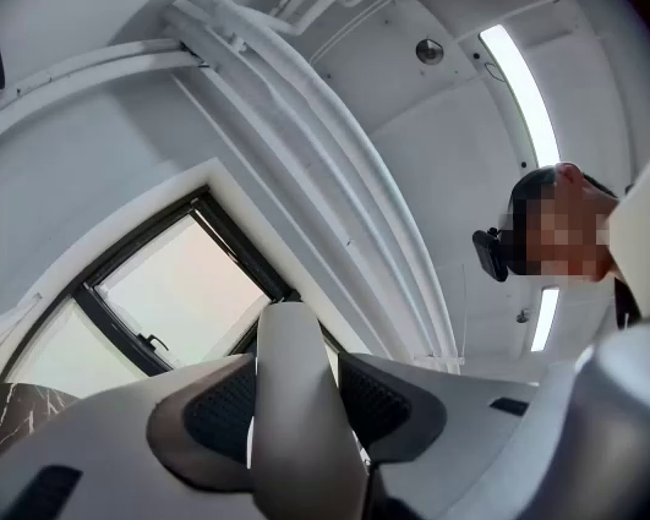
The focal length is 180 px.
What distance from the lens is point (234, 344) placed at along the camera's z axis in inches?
37.47

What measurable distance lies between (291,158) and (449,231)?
5.860 feet

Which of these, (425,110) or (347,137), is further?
(425,110)

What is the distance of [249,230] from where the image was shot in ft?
3.442

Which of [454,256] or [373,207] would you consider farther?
[454,256]

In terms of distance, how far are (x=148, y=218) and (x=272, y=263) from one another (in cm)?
76.8

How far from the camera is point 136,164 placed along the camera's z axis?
1.582 feet

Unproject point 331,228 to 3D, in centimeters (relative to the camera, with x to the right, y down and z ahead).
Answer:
(3.6, -18.0, 103.9)

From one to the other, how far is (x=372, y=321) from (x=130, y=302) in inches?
59.49

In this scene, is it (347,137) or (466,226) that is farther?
(466,226)

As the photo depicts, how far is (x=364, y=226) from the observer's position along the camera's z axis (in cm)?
92.3

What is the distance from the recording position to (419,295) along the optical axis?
1.042m

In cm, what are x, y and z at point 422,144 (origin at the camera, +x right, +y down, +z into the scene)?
(91.4, -103.7, 146.6)

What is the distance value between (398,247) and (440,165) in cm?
120.0

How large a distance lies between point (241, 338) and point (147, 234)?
78.7 centimetres

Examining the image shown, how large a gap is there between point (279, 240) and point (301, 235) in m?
0.144

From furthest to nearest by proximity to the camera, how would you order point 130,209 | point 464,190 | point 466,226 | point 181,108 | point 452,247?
point 452,247 > point 466,226 > point 464,190 > point 181,108 > point 130,209

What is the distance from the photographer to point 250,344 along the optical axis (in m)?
0.953

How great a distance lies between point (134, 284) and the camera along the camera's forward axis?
2.112ft

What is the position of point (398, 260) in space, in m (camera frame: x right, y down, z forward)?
(0.395, -0.001, 0.977)

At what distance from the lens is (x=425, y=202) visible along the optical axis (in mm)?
1768

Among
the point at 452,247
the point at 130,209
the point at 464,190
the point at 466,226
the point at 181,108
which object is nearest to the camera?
the point at 130,209

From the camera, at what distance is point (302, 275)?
1.065m
